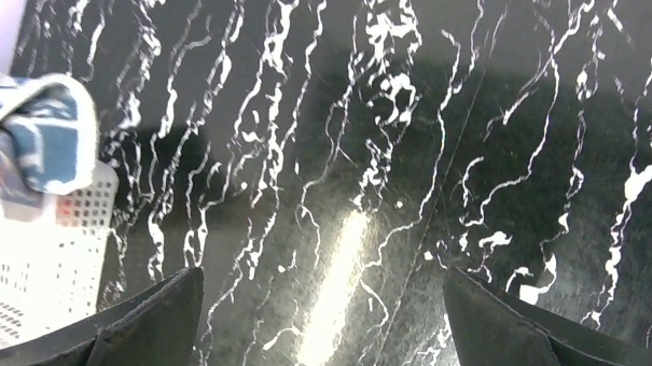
**How far is the towel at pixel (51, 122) in front of your fingers, counting only the gripper's forward direction? No need to be exact.**
approx. 208 mm

**Which direction and how far sideways to align the fingertips with the towel? No need to be exact.**
left: 228 mm

